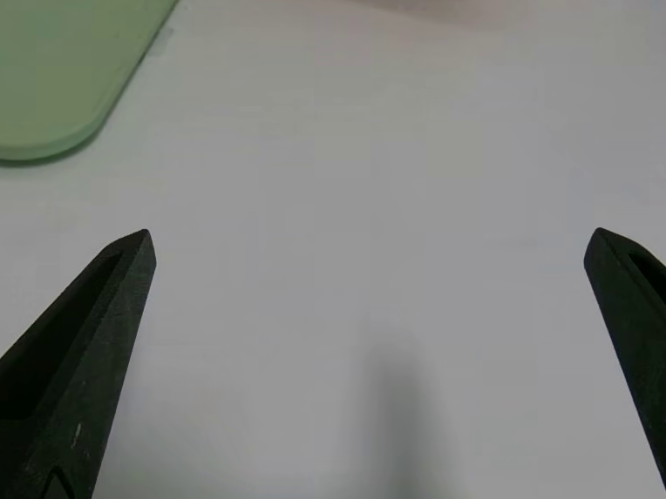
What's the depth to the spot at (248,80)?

The spot at (248,80) sits about 30.6 centimeters away.

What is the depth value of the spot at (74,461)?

I'd estimate 7.7 centimeters.

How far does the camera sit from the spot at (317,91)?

Roughly 31.2 centimeters from the viewpoint.

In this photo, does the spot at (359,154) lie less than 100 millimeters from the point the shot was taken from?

Nope

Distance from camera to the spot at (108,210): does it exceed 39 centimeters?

Nope

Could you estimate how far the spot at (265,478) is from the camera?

The depth is 16.9 centimeters.

